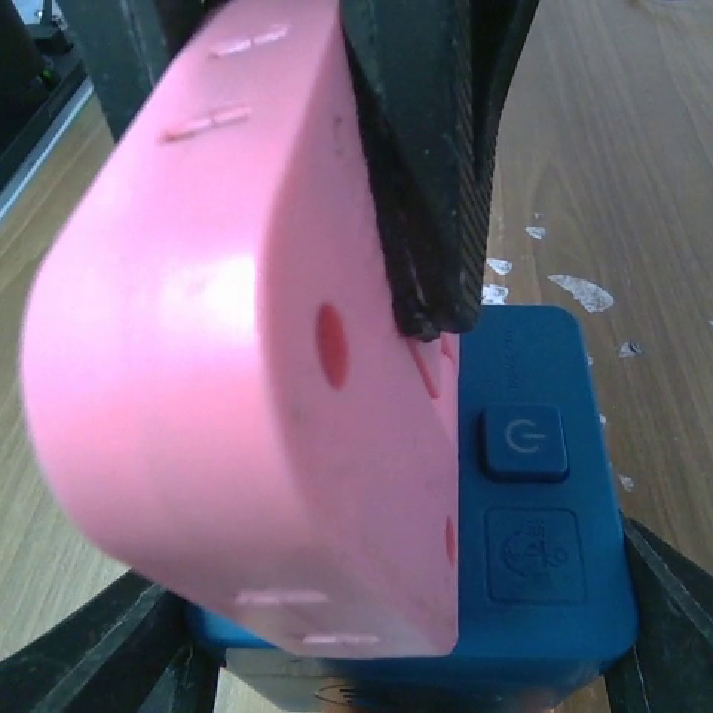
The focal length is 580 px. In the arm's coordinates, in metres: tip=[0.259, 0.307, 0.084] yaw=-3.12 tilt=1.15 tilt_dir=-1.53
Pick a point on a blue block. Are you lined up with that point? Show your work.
Blue block: at (538, 505)
Where the gripper would land if lowered vertically: (409, 558)
Error right in the picture ≈ 0.018 m
Error up in the picture ≈ -0.002 m
Picture right, in the arm's axes = (cos(yaw), sin(yaw)) = (cos(-3.12), sin(-3.12)) = (-1.000, -0.022)
Picture up, in the arm's axes = (-sin(yaw), cos(yaw)) = (0.022, -1.000)
Move = error right × picture right + error up × picture up = 0.018 × (-1.000, -0.022) + (-0.002) × (0.022, -1.000) = (-0.018, 0.002) m
Goal = tip + move = (0.259, 0.307) + (-0.018, 0.002) = (0.241, 0.309) m
Distance to move = √((-0.018)² + 0.002²) = 0.018 m
Lined up (within 0.02 m)? 0.018 < 0.02, so yes
